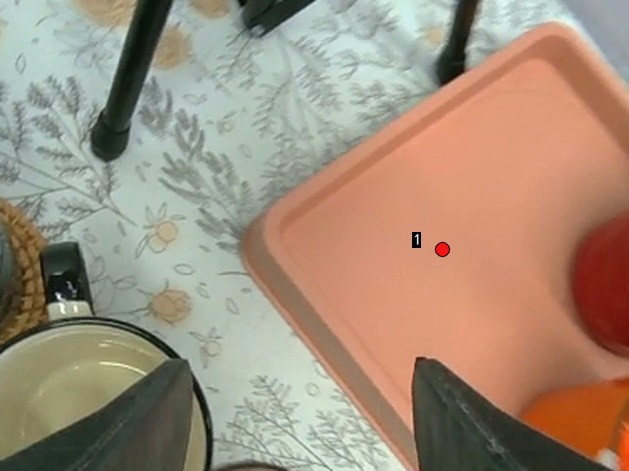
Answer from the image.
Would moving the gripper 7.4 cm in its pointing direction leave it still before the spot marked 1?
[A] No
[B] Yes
[B] Yes
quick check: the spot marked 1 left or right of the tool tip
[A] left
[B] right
[B] right
